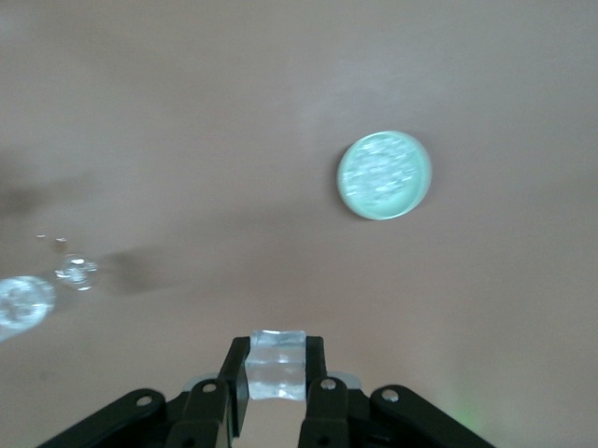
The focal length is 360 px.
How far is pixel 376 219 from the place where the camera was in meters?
0.595

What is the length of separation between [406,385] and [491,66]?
586 millimetres

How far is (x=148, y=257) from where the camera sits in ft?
2.096

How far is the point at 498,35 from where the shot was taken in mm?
567

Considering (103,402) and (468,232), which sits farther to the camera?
(103,402)

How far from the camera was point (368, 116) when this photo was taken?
59.1cm

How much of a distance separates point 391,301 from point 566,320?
0.330 m

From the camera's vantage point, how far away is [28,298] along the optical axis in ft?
1.631

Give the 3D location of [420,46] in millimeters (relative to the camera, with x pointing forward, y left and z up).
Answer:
(570, -189, 285)

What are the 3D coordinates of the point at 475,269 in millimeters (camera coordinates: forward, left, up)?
(644, -311, -78)

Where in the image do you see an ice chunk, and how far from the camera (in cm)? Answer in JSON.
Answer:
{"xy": [277, 364], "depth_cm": 14.1}

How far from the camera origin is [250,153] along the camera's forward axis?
604 mm

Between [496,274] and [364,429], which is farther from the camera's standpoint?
[496,274]

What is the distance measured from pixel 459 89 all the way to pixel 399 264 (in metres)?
0.309

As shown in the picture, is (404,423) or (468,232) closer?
(404,423)

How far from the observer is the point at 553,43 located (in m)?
0.569

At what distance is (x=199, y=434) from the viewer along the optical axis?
0.088 m

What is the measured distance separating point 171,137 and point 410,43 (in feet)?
1.364
